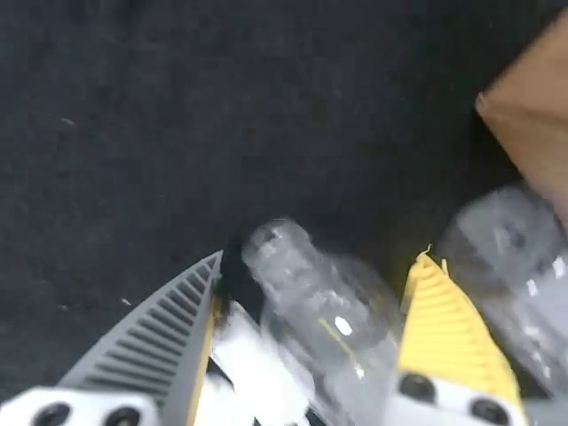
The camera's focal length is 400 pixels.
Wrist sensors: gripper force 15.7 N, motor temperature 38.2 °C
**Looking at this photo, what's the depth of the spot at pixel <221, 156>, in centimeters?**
12.3

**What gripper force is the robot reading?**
The gripper force reading is 15.7 N.

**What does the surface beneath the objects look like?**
It is a plain, very dark, nearly black surface with a few small pale specks.

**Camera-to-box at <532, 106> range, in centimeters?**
10.5

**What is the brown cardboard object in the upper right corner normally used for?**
It looks like a cardboard box, which is normally used for holding or shipping things.

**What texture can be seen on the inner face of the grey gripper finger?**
It has a row of parallel raised ridges with dark grooves between them.

